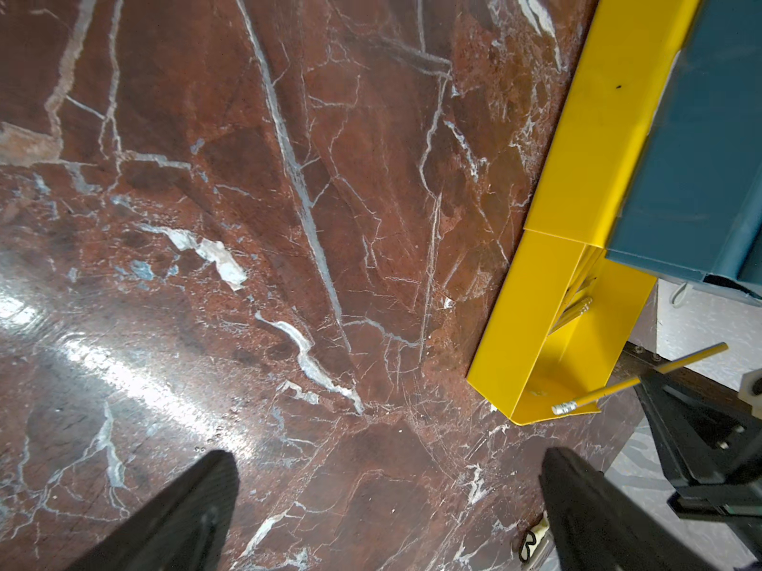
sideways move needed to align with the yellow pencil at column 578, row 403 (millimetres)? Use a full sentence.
The arm's lateral step to align the jaws with the yellow pencil at column 578, row 403 is 192 millimetres to the right.
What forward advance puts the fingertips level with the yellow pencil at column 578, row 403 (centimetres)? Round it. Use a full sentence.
Counting only the direction the gripper points, the yellow pencil at column 578, row 403 is ahead of the jaw tips by 17 centimetres.
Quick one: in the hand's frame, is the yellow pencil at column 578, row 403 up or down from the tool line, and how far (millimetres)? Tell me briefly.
Go 158 millimetres down.
